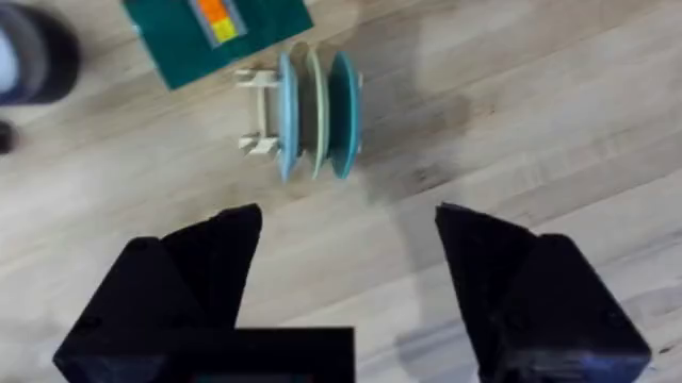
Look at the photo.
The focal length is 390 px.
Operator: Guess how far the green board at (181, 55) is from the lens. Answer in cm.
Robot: About 39.0 cm
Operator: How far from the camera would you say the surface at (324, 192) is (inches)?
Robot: About 17.1 in
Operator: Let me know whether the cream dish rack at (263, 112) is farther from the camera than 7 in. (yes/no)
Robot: Yes
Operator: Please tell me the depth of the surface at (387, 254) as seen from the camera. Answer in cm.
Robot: About 45.7 cm
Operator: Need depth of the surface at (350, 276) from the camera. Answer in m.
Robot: About 0.462 m
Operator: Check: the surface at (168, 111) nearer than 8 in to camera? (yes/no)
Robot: No
